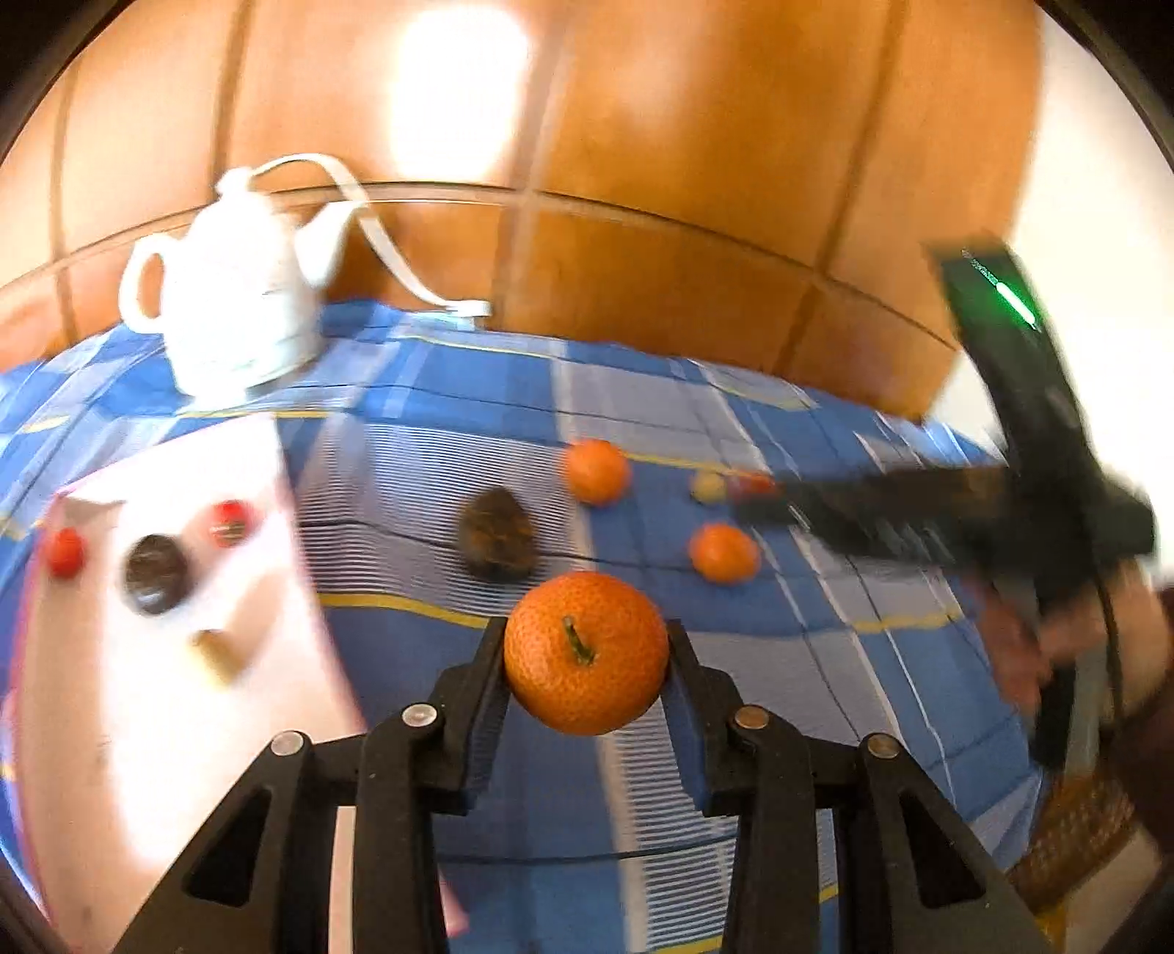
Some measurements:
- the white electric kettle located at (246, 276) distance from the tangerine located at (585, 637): 0.355 m.
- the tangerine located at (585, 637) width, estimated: 0.037 m.
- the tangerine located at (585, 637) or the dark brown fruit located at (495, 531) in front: The tangerine.
